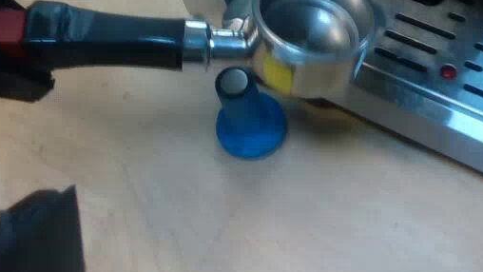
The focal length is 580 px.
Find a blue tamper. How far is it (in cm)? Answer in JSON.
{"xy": [249, 115], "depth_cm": 38.2}
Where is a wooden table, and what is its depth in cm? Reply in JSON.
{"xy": [128, 158], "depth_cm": 42.3}
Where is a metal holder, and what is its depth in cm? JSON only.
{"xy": [314, 29], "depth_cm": 30.2}
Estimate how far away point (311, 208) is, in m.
0.389
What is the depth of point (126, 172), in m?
0.417
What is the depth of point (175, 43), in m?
0.273
